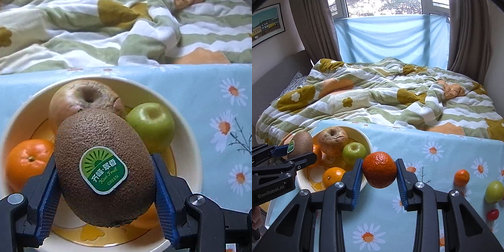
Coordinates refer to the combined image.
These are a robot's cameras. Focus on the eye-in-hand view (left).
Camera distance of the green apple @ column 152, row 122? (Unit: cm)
20.0 cm from the camera.
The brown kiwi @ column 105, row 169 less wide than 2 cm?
No
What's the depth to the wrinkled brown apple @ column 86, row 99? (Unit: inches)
It's roughly 7.7 in from the lens.
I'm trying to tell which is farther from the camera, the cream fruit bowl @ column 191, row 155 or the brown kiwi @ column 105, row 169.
The cream fruit bowl.
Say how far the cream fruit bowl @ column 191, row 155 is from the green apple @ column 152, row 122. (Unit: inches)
About 2.2 in.
